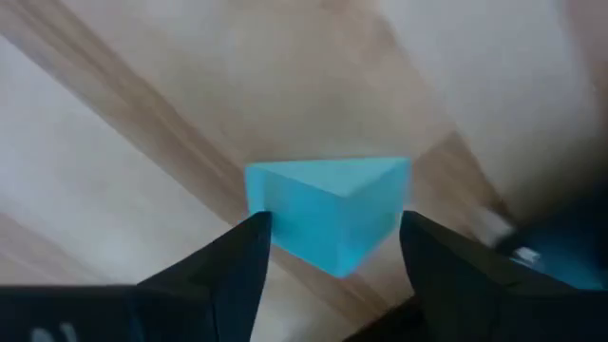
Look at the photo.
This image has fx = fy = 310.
**how much to move the arm left or right and up or down so it lines up with the cyan block at column 334, row 199
Give it in centimetres.**
0.2 cm left and 1.3 cm up.

